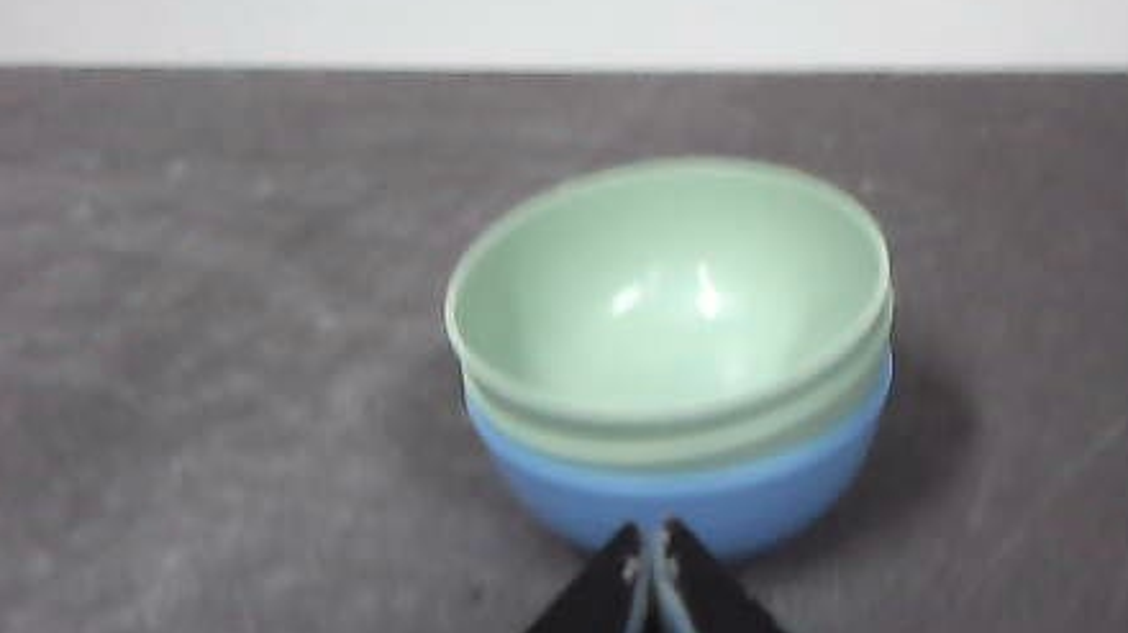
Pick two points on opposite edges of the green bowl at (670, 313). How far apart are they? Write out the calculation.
Physical size ≈ 13.1 cm
Edge pixels: (447, 313), (890, 313)
Size in pixels = 890 - 447 = 443 px
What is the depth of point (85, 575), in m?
0.383
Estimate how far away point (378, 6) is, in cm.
80.8
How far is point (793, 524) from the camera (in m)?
0.336
